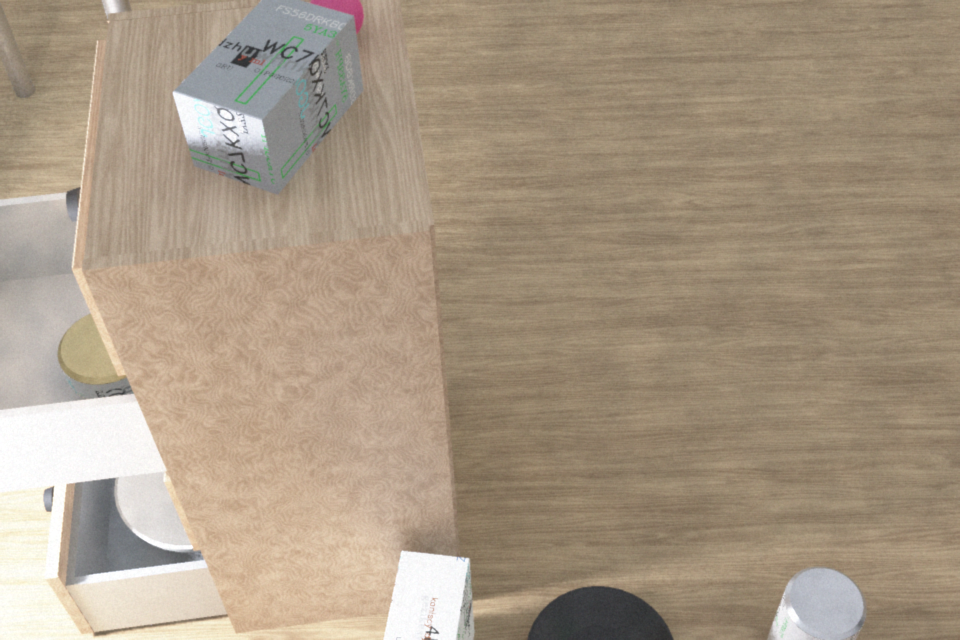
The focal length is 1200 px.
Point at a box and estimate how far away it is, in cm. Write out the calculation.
Position in the image: (271, 92)
Opposite edges: (204, 169), (334, 10)
Size in pixels = √((334 - 204)² + (169 - 10)²) = 205 px
Physical size ≈ 14.4 cm
Distance from the camera = focal length · physical size / size in pixels = 1200 · 14.4 / 205 = 84.3 cm
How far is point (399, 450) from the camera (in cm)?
99.7
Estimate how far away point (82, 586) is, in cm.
113.4
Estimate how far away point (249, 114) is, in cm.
77.6
